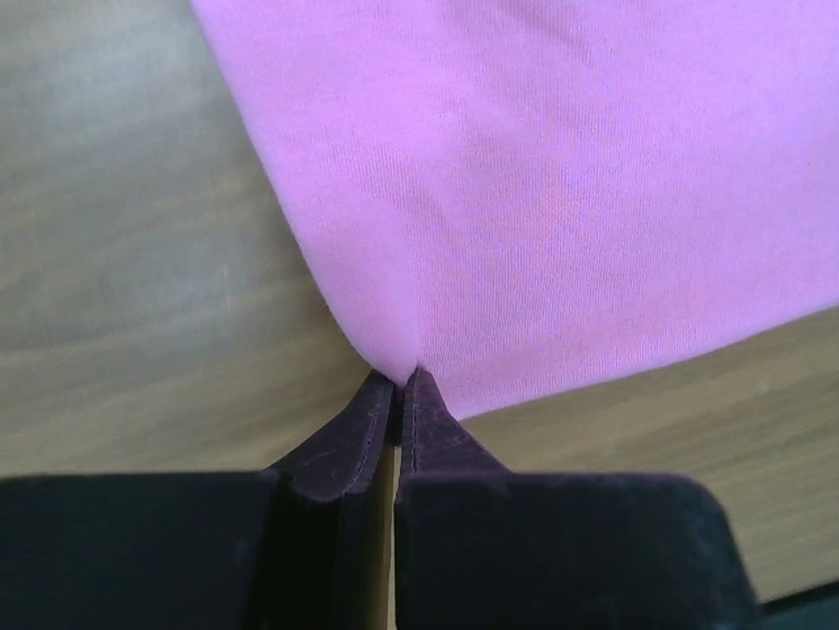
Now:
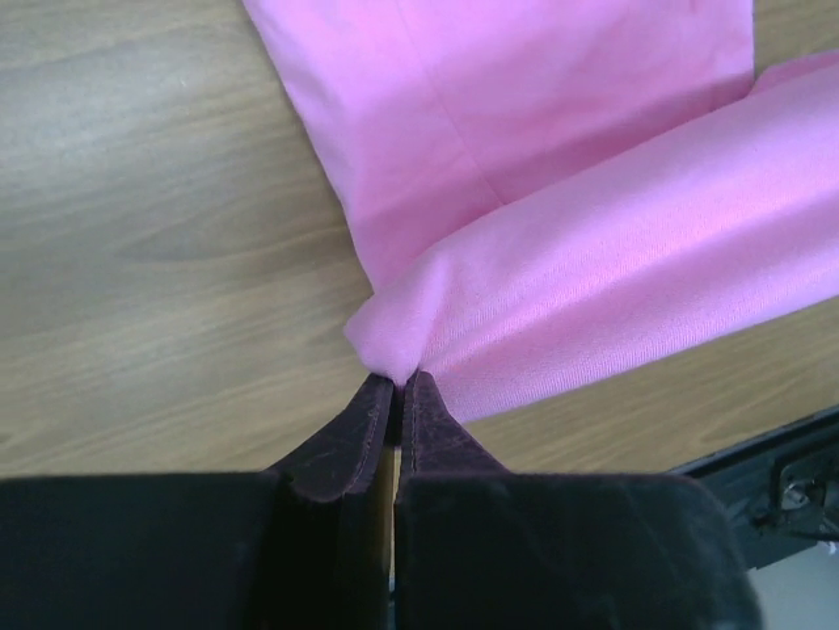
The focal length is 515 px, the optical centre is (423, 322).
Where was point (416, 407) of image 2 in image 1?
on the gripper
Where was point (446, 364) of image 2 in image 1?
moved
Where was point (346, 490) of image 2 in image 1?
on the gripper
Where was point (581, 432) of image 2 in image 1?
hidden
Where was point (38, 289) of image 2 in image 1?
out of view
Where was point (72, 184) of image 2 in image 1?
out of view
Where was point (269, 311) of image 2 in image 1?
[193, 416]
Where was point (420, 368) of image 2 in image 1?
moved
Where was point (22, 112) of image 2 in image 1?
out of view
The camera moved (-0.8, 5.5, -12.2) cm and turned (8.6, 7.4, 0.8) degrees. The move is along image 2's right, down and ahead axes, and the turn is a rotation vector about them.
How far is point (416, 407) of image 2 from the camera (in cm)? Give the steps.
In image 1: it moves with the camera, so can't triangulate
Estimated depth ≈ 10.9 cm
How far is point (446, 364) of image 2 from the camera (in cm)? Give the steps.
In image 1: it moved, so can't triangulate
Estimated depth ≈ 14.7 cm
